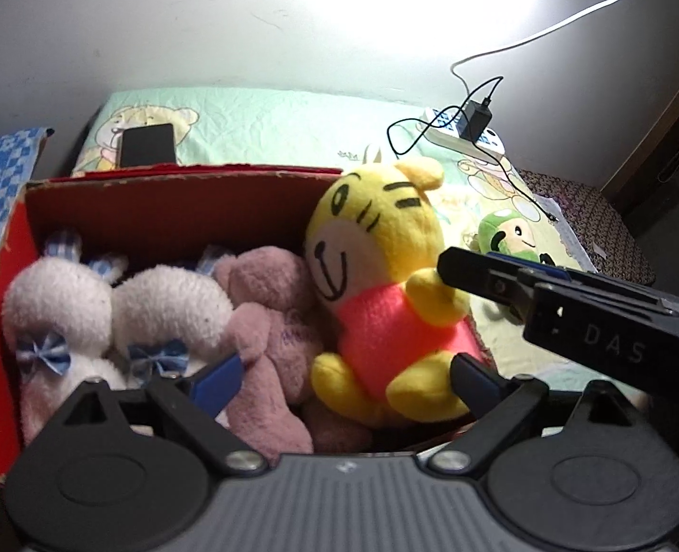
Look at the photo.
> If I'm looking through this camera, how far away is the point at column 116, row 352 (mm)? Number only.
173
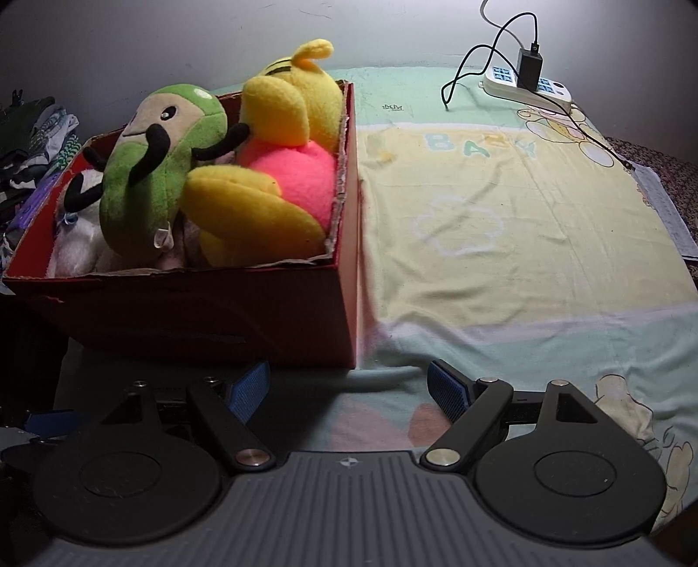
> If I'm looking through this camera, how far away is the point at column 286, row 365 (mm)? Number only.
234
